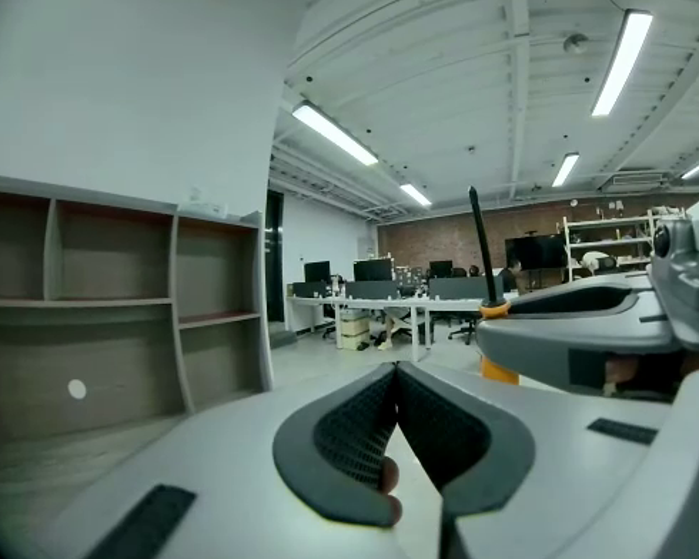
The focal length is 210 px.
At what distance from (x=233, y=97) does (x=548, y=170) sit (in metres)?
4.684

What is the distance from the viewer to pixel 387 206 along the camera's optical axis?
4.577 m

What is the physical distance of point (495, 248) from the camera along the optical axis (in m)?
3.959

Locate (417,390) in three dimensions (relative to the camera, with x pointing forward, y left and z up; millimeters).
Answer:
(87, -28, -49)

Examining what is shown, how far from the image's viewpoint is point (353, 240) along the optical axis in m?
5.146

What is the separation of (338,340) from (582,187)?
219.93 inches

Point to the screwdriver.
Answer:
(484, 258)

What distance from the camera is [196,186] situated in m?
0.605

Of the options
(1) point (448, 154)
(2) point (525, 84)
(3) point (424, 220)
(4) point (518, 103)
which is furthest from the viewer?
(3) point (424, 220)

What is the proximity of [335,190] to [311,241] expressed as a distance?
112.3 cm

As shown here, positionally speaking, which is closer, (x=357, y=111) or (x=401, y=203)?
(x=357, y=111)

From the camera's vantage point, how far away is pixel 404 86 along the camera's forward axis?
5.039 feet

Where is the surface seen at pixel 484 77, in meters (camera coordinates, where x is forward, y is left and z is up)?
(1.231, -1.161, 1.854)

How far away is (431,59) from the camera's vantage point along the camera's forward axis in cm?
116.8

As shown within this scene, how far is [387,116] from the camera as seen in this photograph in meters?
2.003

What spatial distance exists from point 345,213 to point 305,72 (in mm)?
3598

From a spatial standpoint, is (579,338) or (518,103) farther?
(518,103)

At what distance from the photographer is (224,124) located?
0.643 metres
